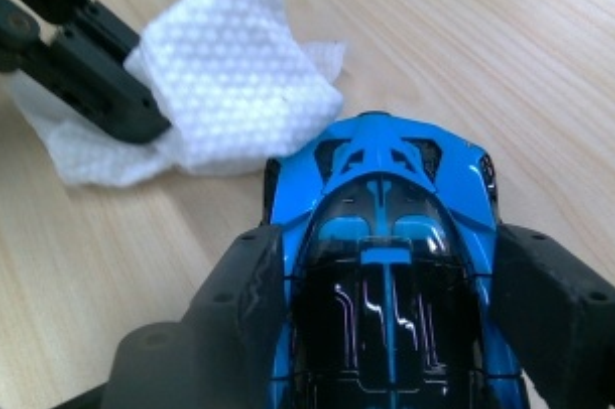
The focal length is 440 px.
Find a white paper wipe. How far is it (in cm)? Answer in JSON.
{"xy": [249, 97], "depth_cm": 13.2}
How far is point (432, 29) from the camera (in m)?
0.190
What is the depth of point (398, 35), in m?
0.189
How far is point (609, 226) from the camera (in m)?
0.142
